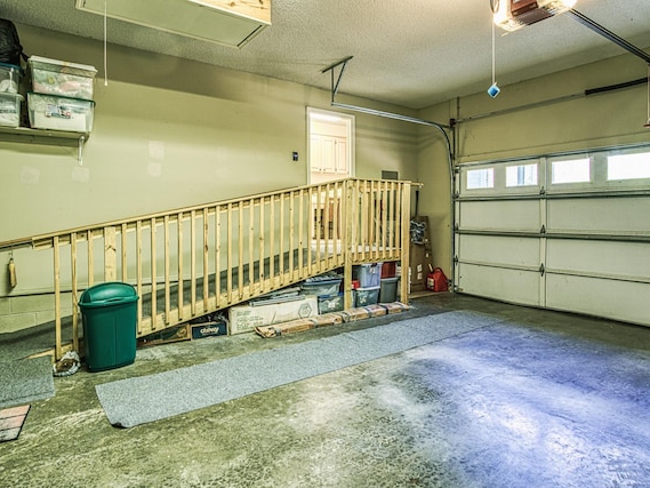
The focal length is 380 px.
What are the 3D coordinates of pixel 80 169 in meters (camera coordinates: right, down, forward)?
(-2.87, -0.87, 4.53)

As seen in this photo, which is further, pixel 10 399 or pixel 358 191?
pixel 358 191

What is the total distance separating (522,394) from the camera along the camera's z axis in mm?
2909

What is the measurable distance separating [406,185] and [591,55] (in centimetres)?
294

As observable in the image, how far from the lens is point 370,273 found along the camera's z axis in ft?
18.6

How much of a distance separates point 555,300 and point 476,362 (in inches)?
117

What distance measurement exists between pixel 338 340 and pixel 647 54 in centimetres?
518

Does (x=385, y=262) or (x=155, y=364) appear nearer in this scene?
(x=155, y=364)

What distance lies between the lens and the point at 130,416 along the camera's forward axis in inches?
102

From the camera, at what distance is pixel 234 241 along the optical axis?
5488mm

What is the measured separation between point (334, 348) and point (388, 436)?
1707mm

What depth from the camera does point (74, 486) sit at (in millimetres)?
1917

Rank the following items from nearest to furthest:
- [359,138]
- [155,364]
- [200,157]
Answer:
[155,364] < [200,157] < [359,138]

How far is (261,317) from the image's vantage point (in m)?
4.74

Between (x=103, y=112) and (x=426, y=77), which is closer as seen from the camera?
(x=103, y=112)

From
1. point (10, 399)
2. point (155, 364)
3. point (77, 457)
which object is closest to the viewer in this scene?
point (77, 457)

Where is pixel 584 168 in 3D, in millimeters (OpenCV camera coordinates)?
(3697, -1074, 5344)

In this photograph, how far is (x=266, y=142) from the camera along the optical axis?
229 inches

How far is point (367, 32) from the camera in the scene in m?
4.38

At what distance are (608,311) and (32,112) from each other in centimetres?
732

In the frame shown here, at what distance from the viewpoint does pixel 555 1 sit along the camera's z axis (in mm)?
2647

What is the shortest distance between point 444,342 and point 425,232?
3.58m

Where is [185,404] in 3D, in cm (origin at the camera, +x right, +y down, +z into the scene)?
(-101, 117, 279)
